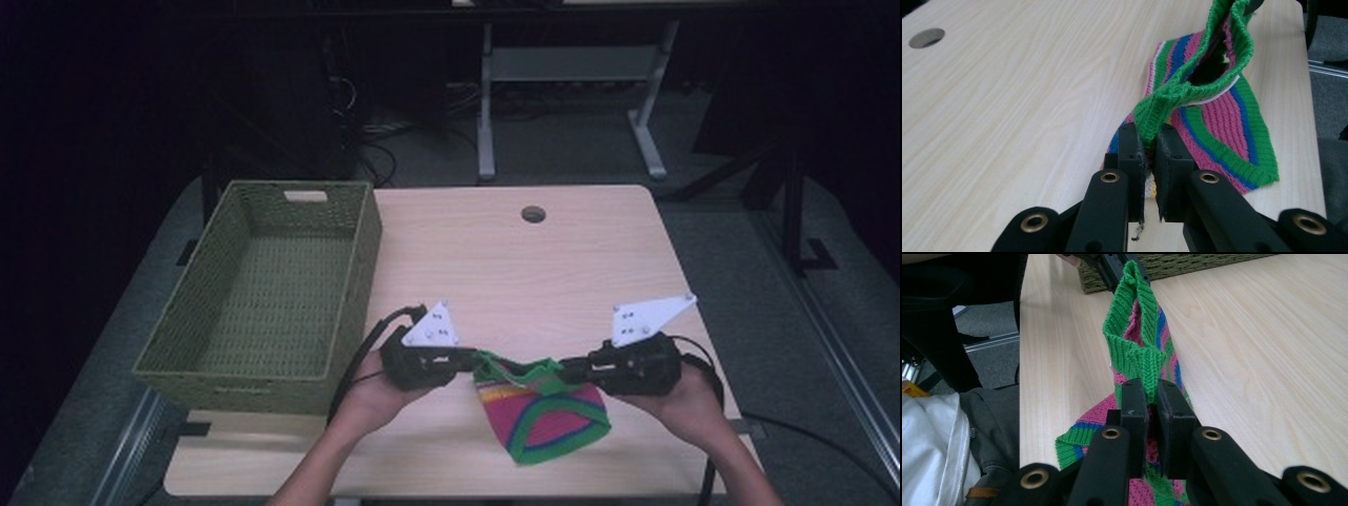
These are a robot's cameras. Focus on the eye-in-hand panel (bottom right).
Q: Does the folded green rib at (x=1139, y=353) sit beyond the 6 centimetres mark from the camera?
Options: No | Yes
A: Yes
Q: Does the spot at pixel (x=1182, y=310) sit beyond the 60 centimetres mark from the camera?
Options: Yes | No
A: No
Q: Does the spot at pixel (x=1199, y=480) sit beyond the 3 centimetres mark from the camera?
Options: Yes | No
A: Yes
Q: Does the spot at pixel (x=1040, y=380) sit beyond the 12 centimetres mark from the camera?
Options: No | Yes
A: Yes
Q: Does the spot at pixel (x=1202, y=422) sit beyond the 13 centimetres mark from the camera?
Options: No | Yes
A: Yes
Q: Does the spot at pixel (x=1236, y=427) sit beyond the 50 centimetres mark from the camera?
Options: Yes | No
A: No
